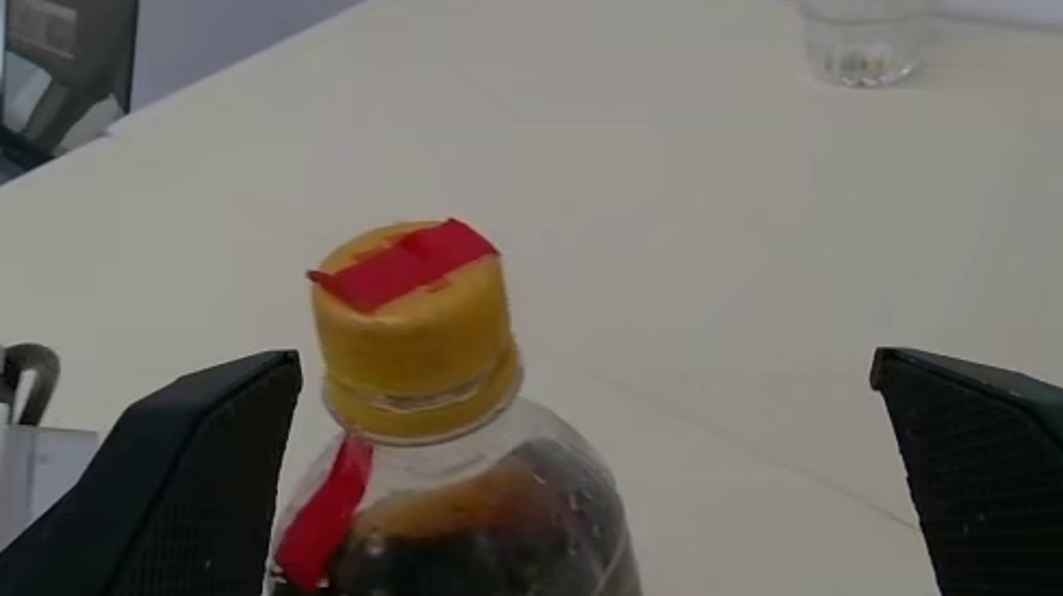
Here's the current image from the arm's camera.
the yellow cap width estimate (centimetres): 2.7
the yellow cap camera distance (centimetres): 11.1
